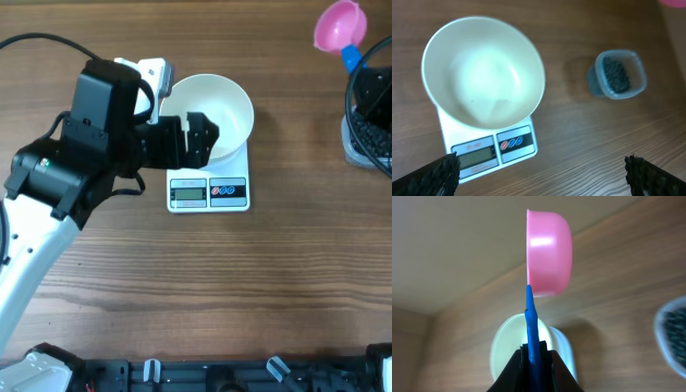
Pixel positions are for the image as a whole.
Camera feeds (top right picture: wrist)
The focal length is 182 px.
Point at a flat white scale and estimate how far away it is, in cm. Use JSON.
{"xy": [516, 142], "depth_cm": 33.5}
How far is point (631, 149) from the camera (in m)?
0.508
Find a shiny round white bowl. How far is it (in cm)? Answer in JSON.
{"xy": [480, 73], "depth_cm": 30.9}
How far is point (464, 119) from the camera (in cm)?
25.4
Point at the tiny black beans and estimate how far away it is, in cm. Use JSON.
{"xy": [615, 75], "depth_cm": 44.7}
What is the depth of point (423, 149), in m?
0.282
